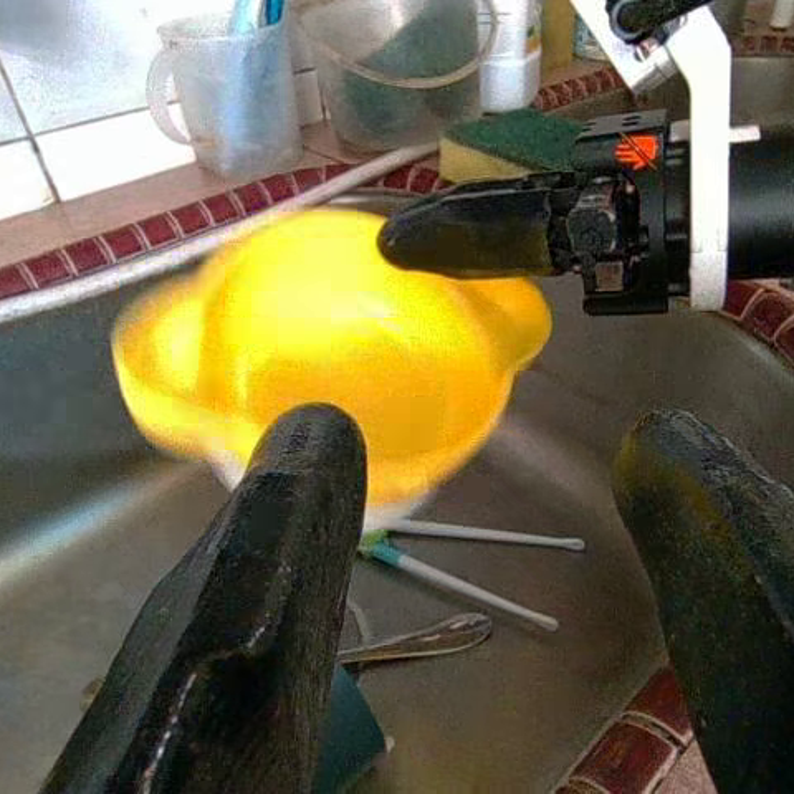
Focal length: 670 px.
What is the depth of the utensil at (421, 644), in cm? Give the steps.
Actual size ≈ 6.7 cm
Edges: (361, 663), (491, 623)
Size in pixels = √((491 - 361)² + (663 - 623)²) = 136 px
Depth = focal length · actual size / size in pixels = 670 · 6.7 / 136 = 33.0 cm
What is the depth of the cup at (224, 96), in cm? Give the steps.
Actual size ≈ 8.4 cm
Edges: (149, 104), (293, 90)
Size in pixels = √((293 - 149)² + (104 - 90)²) = 145 px
Depth = focal length · actual size / size in pixels = 670 · 8.4 / 145 = 38.8 cm
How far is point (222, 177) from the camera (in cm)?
39.9
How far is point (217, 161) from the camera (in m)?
0.392
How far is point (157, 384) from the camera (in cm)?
21.2
